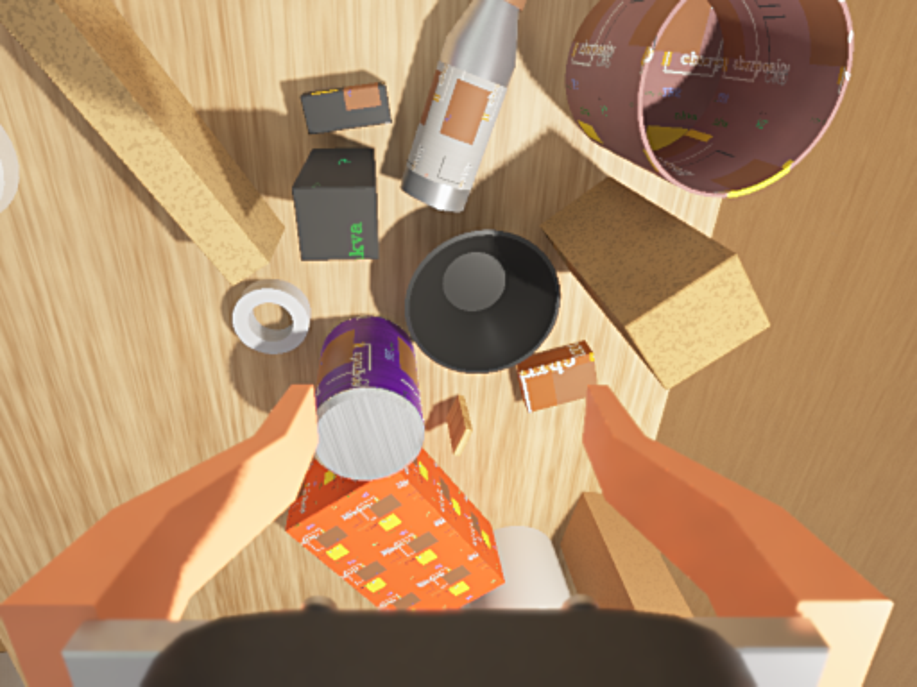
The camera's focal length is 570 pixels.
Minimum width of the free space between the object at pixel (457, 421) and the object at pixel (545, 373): 1.9 inches
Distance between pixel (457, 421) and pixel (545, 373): 3.2 inches
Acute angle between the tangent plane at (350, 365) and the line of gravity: 0°
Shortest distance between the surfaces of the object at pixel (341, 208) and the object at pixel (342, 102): 0.5 inches
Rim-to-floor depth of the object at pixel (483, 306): 1.7 inches
